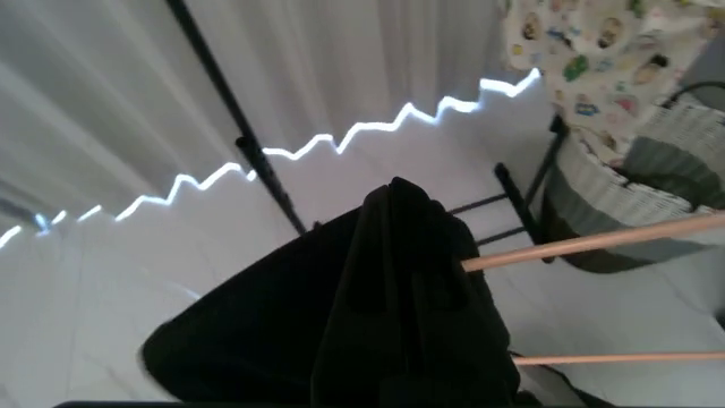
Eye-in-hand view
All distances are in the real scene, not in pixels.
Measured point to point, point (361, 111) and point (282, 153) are 37 centimetres apart.
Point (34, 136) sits 112 centimetres from the camera.
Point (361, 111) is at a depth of 146 centimetres.
